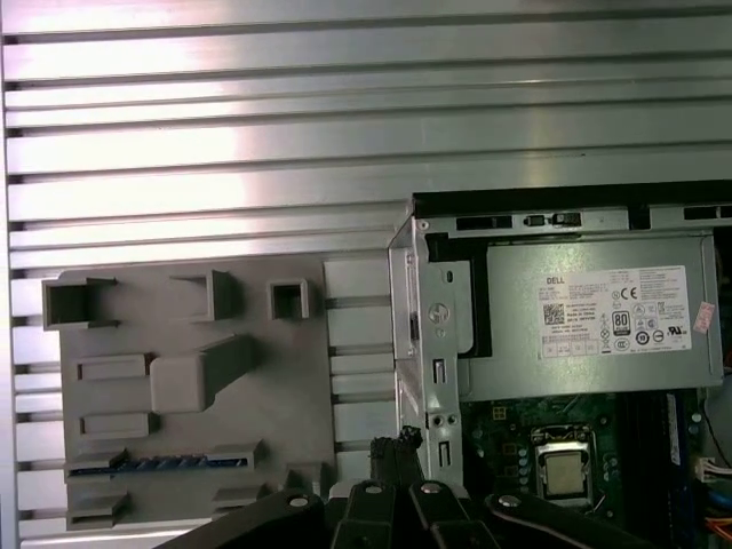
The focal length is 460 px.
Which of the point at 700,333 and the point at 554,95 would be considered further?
the point at 554,95

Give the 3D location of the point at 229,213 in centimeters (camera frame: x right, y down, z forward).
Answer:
(-11.3, -5.7, 38.1)

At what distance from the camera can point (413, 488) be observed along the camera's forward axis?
0.11 metres

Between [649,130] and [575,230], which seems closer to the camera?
[575,230]

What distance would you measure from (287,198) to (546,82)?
0.24m

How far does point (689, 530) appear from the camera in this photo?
34.0cm

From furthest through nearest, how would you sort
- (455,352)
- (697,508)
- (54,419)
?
(54,419) > (697,508) > (455,352)

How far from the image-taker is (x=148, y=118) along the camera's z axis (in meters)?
0.38

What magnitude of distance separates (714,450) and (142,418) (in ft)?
1.53

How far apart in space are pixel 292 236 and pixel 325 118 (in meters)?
0.10

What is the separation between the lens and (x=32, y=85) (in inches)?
15.11

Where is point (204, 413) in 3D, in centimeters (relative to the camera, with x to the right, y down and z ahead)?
(-13.0, 10.8, 36.7)

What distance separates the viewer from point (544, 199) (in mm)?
214

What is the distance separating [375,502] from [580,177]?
1.206 feet

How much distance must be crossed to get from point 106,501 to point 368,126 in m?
0.37

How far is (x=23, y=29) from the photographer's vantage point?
38.3cm

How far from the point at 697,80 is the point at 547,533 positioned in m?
0.46

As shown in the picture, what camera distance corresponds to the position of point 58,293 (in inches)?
13.42

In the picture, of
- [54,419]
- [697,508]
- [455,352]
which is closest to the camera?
[455,352]

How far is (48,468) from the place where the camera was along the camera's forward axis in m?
0.37

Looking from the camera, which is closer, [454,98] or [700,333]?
[700,333]

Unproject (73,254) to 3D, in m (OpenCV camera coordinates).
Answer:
(-0.244, -0.022, 0.378)

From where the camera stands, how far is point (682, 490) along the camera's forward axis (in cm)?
34.1
